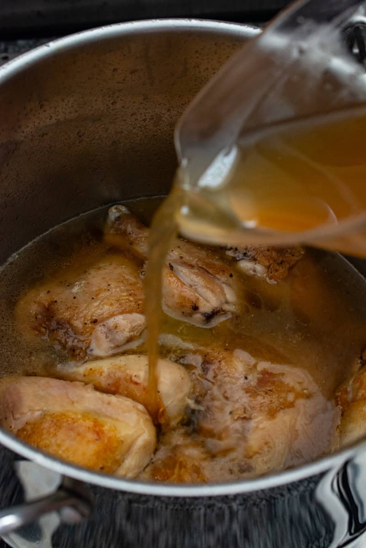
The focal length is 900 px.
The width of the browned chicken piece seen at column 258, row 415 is 10.5 cm.
